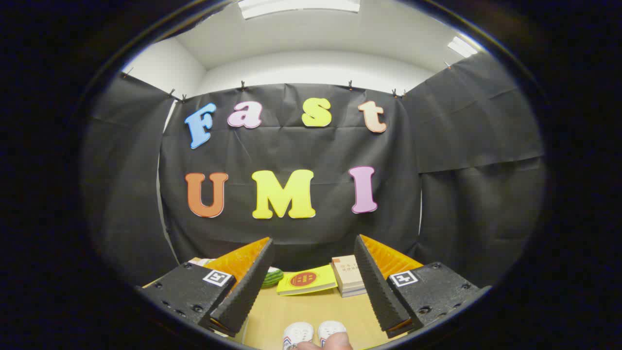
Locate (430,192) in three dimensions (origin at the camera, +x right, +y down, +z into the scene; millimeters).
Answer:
(808, 128, 872)

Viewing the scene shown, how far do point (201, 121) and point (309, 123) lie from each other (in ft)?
2.466

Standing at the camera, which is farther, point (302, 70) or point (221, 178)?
point (302, 70)

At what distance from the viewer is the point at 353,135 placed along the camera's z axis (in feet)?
2.916

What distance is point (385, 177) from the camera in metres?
0.897

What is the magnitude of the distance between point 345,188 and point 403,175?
1.337 feet

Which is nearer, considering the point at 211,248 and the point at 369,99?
the point at 211,248

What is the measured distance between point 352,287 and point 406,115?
4.275ft

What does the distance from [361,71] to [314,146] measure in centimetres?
94.1

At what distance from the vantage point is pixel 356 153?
89.5 cm

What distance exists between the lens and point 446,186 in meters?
0.844

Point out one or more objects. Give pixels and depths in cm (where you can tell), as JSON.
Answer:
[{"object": "yellow book", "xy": [304, 281], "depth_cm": 54.3}, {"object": "wooden table", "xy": [311, 306]}]

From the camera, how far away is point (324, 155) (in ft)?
2.850

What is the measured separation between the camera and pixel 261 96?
2.835 feet

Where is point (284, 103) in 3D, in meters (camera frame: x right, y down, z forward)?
(-0.195, -0.531, 0.871)

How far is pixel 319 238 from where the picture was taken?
802mm

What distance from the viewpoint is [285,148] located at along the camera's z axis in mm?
846
